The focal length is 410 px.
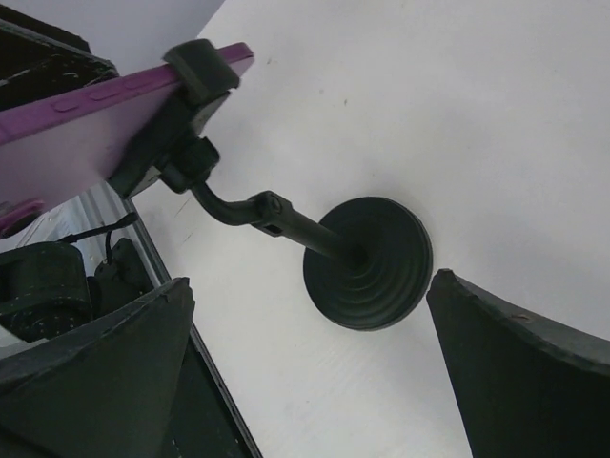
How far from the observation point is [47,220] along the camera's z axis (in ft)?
2.141

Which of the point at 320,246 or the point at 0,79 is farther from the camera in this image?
the point at 320,246

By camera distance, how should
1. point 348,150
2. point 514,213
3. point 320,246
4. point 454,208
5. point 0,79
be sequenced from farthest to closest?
point 348,150 → point 454,208 → point 514,213 → point 320,246 → point 0,79

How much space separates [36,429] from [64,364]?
0.072ft

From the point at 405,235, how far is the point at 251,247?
16.5 cm

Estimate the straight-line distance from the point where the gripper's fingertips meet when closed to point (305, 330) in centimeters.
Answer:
22.3

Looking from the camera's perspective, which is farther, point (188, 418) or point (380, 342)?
point (188, 418)

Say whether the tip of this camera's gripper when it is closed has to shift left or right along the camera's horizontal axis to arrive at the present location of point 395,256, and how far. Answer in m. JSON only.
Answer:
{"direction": "right", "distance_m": 0.068}

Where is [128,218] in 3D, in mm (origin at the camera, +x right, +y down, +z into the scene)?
(-206, -12, 486)

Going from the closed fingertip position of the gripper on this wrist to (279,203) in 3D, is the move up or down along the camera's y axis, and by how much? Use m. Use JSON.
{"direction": "up", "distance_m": 0.033}

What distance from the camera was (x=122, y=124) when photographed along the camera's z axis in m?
0.144

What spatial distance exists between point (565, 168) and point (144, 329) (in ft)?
0.987

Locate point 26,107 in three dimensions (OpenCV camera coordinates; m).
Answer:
(-0.070, -0.030, 0.104)

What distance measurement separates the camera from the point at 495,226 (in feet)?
0.988

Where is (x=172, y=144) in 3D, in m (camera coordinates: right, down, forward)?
(-0.054, -0.035, 0.170)

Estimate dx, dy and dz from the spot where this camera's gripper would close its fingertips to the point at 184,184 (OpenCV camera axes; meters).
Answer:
(-0.055, -0.038, 0.030)

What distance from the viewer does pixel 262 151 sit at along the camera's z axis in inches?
17.59

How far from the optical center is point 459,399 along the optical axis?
4.96 inches

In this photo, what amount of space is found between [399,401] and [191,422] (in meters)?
0.212

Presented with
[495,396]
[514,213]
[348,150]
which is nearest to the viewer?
[495,396]

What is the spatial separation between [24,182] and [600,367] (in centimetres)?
15.2

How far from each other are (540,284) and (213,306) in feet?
0.979

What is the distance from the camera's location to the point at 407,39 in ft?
1.276

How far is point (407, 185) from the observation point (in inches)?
13.69

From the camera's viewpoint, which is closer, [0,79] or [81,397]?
[81,397]

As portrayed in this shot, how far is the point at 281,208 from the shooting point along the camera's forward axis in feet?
0.754

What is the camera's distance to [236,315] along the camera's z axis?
0.406 m
